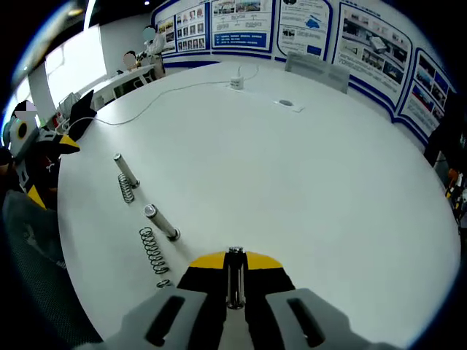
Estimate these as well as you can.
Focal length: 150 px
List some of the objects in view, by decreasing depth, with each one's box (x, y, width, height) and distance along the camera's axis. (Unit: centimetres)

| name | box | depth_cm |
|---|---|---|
| gray mesh chair | [285, 52, 65, 42] | 68.5 |
| white plastic device | [230, 66, 14, 24] | 40.0 |
| metal spring | [118, 174, 16, 29] | 17.3 |
| metal spring | [139, 227, 30, 47] | 13.1 |
| metal spring | [156, 279, 16, 9] | 11.4 |

